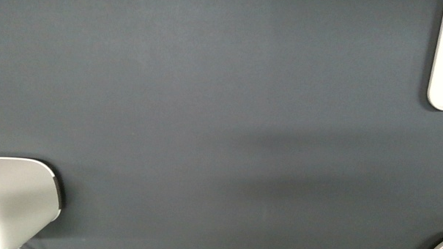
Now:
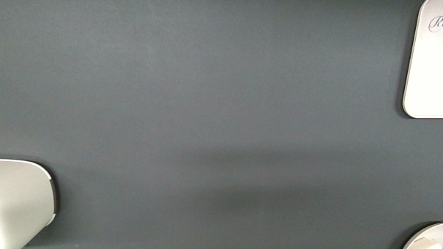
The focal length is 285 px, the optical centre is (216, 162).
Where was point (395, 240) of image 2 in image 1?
[417, 246]
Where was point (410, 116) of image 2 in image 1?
[436, 109]
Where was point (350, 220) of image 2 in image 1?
[364, 223]
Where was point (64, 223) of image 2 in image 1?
[70, 218]
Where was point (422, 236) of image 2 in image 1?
out of view
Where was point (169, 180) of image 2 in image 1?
[168, 178]
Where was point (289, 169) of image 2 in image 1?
[294, 168]
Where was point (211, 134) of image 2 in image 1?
[209, 131]
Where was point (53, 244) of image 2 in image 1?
[61, 238]
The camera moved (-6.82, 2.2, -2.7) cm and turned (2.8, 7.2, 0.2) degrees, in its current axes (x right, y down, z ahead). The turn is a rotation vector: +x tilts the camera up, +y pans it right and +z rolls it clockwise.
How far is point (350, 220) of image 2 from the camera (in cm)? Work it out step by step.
Same point in image 1: (364, 223)
Lens distortion: small
With the camera's turn undone = (364, 223) rotated by (-2.8, -7.2, -0.2) degrees = (323, 234)
Disparity in x = 323 - 350 = -27 px
Pixels from centre = 323 - 216 = 107 px
Depth = (focal length · move right - pixels from centre · move ahead) / disparity = (285 · (-6.82) - 107 · (-2.7)) / (-27) = (-1943.7 - (-288.9)) / (-27) = -1654.8 / (-27) = 61.3 cm
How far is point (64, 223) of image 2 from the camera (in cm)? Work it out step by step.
Same point in image 1: (70, 218)
Lens distortion: small
With the camera's turn undone = (70, 218) rotated by (-2.8, -7.2, -0.2) degrees = (20, 238)
Disparity in x = 20 - 64 = -44 px
Pixels from centre = 20 - 216 = -196 px
Depth = (focal length · move right - pixels from centre · move ahead) / disparity = (285 · (-6.82) - (-196) · (-2.7)) / (-44) = (-1943.7 - 529.2) / (-44) = -2472.9 / (-44) = 56.2 cm
